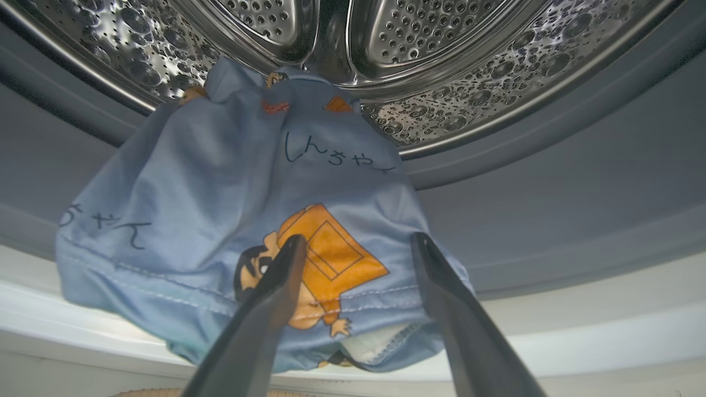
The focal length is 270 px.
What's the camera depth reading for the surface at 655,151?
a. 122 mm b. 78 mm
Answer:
a.
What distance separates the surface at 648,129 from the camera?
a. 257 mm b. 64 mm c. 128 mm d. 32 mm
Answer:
c.
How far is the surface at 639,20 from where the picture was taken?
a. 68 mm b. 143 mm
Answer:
b.
